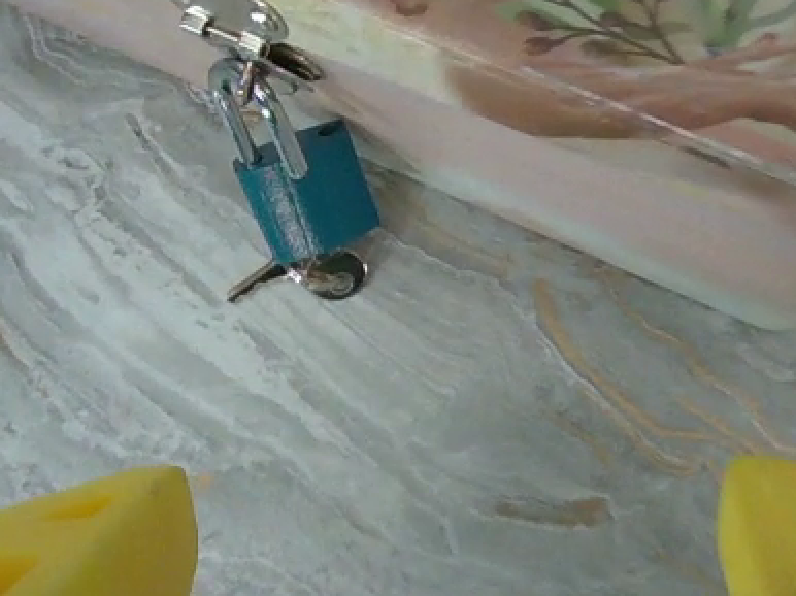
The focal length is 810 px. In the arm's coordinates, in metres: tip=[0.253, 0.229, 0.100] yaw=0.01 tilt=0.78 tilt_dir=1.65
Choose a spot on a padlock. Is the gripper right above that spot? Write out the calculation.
Padlock: pixel (302, 192)
Going straight down, the gripper lands at: (485, 488)
Offset right in the picture: about -0.033 m
Offset up in the picture: about 0.057 m
Picture right, in the arm's axes = (cos(yaw), sin(yaw)) = (cos(0.01), sin(0.01)) = (1.000, 0.010)
Picture up, in the arm's axes = (-sin(yaw), cos(yaw)) = (-0.010, 1.000)
Move = offset right * picture right + offset up * picture up = -0.033 * (1.000, 0.010) + 0.057 * (-0.010, 1.000) = (-0.034, 0.057) m
Goal = tip + move = (0.253, 0.229) + (-0.034, 0.057) = (0.219, 0.286) m
Distance to move = sqrt((-0.034)^2 + 0.057^2) = 0.066 m
Lined up (within 0.02 m)? 0.066 >= 0.02, so no
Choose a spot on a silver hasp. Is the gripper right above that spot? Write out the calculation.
Silver hasp: pixel (221, 7)
Going straight down, the gripper lands at: (485, 488)
Offset right in the picture: about -0.035 m
Offset up in the picture: about 0.073 m
Picture right, in the arm's axes = (cos(yaw), sin(yaw)) = (cos(0.01), sin(0.01)) = (1.000, 0.010)
Picture up, in the arm's axes = (-sin(yaw), cos(yaw)) = (-0.010, 1.000)
Move = offset right * picture right + offset up * picture up = -0.035 * (1.000, 0.010) + 0.073 * (-0.010, 1.000) = (-0.036, 0.073) m
Goal = tip + move = (0.253, 0.229) + (-0.036, 0.073) = (0.217, 0.302) m
Distance to move = sqrt((-0.036)^2 + 0.073^2) = 0.081 m
Lined up (within 0.02 m)? 0.081 >= 0.02, so no
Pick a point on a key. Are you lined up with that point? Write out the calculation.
Key: pixel (302, 279)
Going straight down, the gripper lands at: (485, 488)
Offset right in the picture: about -0.041 m
Offset up in the picture: about 0.046 m
Picture right, in the arm's axes = (cos(yaw), sin(yaw)) = (cos(0.01), sin(0.01)) = (1.000, 0.010)
Picture up, in the arm's axes = (-sin(yaw), cos(yaw)) = (-0.010, 1.000)
Move = offset right * picture right + offset up * picture up = -0.041 * (1.000, 0.010) + 0.046 * (-0.010, 1.000) = (-0.041, 0.046) m
Goal = tip + move = (0.253, 0.229) + (-0.041, 0.046) = (0.212, 0.275) m
Distance to move = sqrt((-0.041)^2 + 0.046^2) = 0.062 m
Lined up (within 0.02 m)? 0.062 >= 0.02, so no
